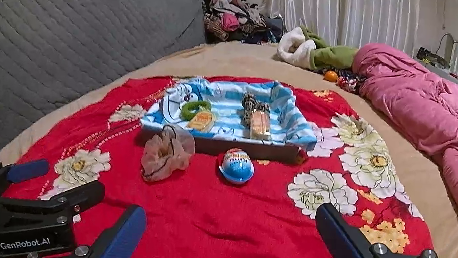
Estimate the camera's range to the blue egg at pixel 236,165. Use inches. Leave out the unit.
11.6
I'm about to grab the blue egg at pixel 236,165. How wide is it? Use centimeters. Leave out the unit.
4.8
